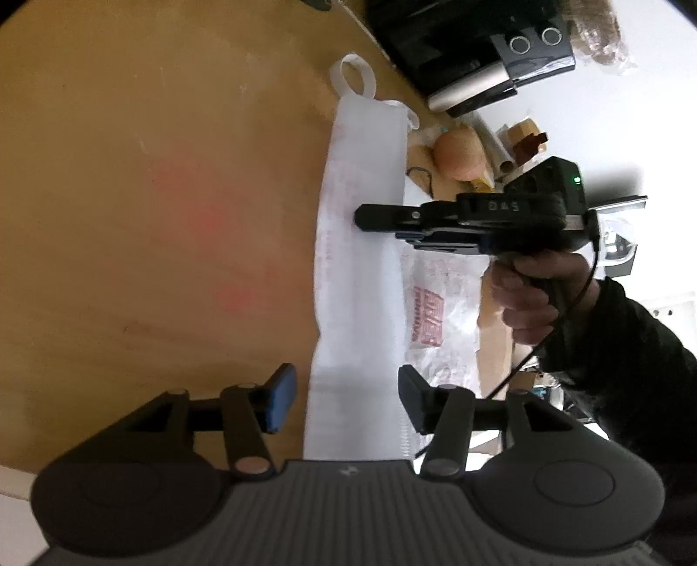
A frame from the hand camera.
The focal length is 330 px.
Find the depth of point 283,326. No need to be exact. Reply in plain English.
About 197 millimeters from the camera.
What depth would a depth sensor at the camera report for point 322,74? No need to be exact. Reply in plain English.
The depth is 262 millimeters.
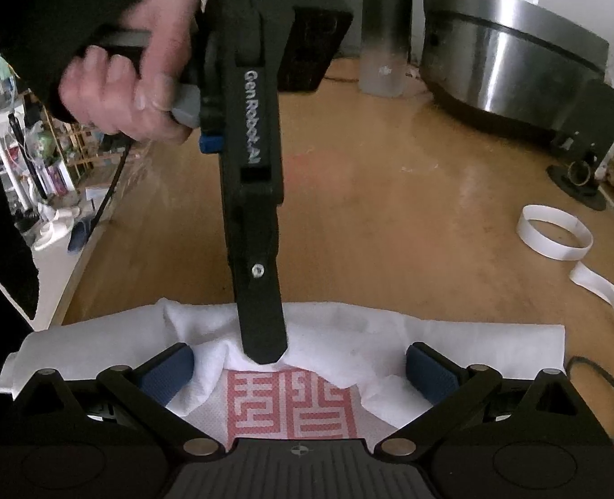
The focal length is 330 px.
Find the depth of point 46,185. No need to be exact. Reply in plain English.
About 1428 millimeters from the camera.
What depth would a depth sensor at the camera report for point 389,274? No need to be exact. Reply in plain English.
The depth is 199 millimeters.
